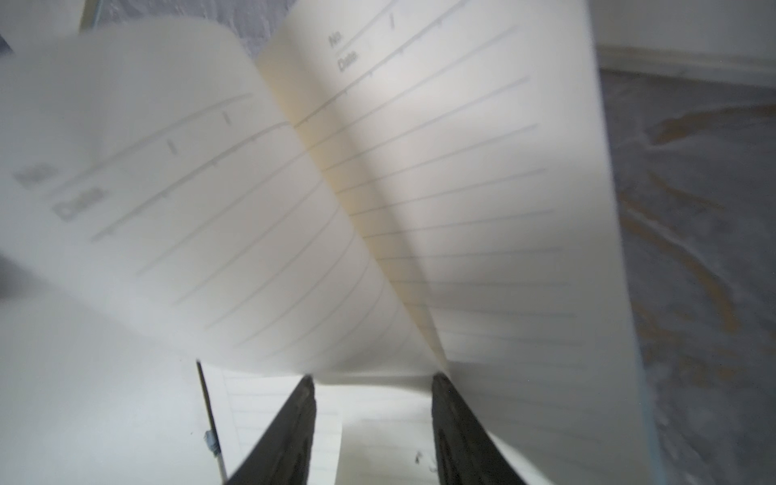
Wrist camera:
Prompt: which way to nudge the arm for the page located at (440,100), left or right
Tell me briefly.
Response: Should be right.

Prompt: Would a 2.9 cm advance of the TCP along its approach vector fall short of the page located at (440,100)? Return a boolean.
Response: false

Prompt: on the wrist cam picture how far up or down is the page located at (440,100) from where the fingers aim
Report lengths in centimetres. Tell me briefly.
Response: Just 9 cm up.

